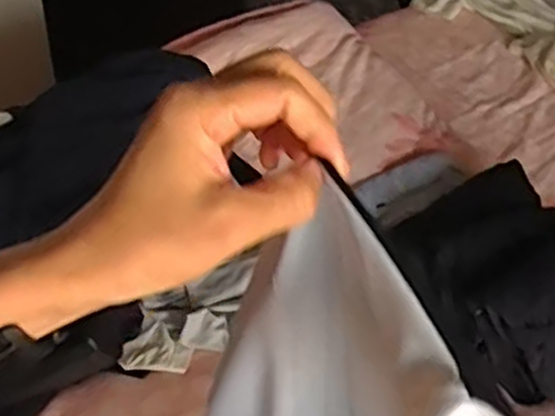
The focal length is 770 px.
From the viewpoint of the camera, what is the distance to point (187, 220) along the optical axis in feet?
0.99

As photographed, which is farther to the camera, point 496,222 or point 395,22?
point 395,22

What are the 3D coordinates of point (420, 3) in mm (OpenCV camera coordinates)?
(320, -458, 1696)

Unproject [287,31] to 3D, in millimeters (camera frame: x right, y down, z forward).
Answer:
(17, -309, 1322)

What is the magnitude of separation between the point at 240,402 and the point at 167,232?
0.15 meters

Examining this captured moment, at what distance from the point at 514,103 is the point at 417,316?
1.30m

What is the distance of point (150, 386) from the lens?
92.3cm

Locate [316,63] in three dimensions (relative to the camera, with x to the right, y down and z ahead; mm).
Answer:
(66, -250, 1313)

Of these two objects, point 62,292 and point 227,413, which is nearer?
point 62,292

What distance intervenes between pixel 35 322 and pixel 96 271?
0.04m

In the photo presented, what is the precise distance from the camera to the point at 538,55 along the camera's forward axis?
1.57 metres

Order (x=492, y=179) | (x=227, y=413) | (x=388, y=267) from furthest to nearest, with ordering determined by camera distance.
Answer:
1. (x=492, y=179)
2. (x=227, y=413)
3. (x=388, y=267)

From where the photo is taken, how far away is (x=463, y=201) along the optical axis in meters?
1.05

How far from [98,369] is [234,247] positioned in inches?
26.42

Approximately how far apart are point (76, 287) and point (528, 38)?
147.8 cm

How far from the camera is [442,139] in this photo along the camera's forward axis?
126.8 centimetres

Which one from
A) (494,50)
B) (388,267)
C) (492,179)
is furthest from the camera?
(494,50)

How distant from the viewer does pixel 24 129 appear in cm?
106.4

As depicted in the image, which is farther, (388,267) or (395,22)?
(395,22)

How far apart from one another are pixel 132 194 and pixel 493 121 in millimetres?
1252

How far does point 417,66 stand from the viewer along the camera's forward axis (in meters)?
1.55

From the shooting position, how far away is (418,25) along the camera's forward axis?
5.364 feet

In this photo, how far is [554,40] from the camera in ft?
5.22
